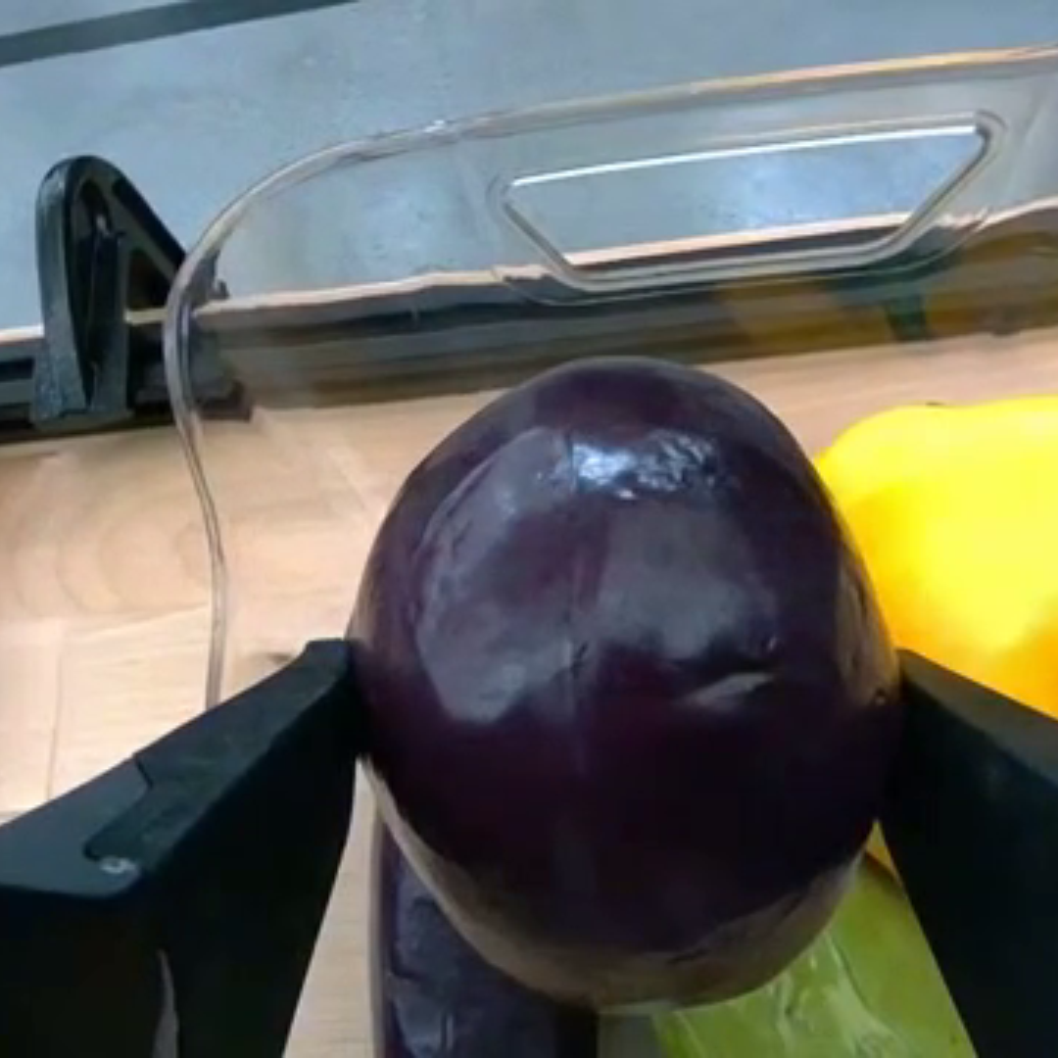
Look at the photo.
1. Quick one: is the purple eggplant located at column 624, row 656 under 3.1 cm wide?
No
